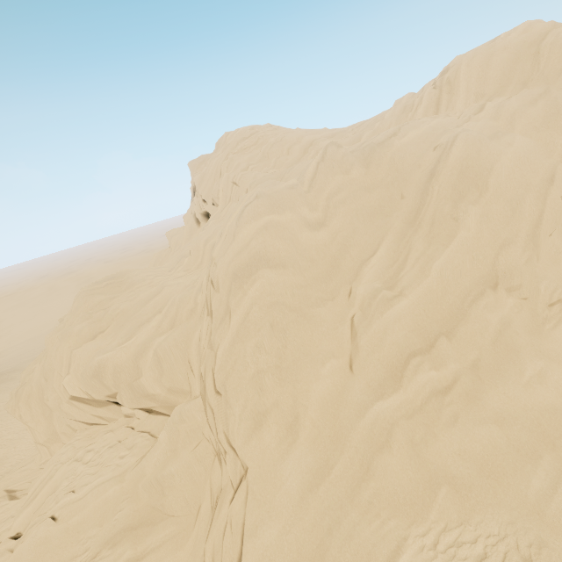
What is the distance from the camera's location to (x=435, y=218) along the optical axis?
30.0 feet

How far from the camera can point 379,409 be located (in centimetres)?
673

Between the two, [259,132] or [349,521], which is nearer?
[349,521]

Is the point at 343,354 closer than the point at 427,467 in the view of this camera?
No

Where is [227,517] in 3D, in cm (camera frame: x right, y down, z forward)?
(-134, 597, 709)

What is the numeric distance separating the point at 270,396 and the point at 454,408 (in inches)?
177

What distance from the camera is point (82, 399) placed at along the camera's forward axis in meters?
13.1

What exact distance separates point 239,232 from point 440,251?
620 centimetres

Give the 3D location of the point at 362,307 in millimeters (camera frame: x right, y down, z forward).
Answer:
(2434, 803, 8422)

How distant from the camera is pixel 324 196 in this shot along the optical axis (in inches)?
388

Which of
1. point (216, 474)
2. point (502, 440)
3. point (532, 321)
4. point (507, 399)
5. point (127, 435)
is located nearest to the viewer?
point (502, 440)

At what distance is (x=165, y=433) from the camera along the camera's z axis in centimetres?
1045

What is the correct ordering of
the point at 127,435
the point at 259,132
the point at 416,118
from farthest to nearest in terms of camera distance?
the point at 259,132
the point at 416,118
the point at 127,435

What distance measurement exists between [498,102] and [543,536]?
45.8ft

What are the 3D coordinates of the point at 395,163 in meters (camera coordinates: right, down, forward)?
(4.37, -4.47, 10.71)

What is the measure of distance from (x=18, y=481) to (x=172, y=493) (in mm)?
15608

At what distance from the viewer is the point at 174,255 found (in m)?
21.9

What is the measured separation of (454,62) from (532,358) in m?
14.3

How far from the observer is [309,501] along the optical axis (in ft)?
20.6

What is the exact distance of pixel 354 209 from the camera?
9.97 metres

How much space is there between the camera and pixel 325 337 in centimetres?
818

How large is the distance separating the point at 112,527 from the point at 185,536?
2638 millimetres
